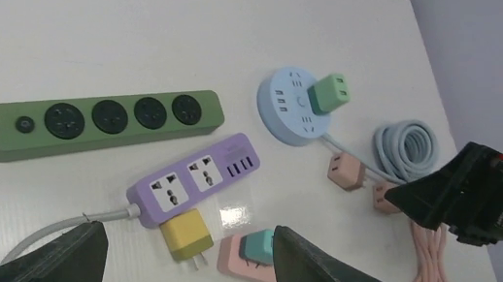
Of the purple power strip located at [171, 190] or the green plug located at [328, 93], which one would someone be wrong to call the one on the right in this photo? Answer: The purple power strip
To have a horizontal scan of the image reach the purple power strip located at [171, 190] before the round blue socket hub located at [285, 109], should it begin at the right or left edge? Answer: Left
Hit the green plug located at [328, 93] from its left side, as seen in the image: would it move toward the picture's middle? Answer: No
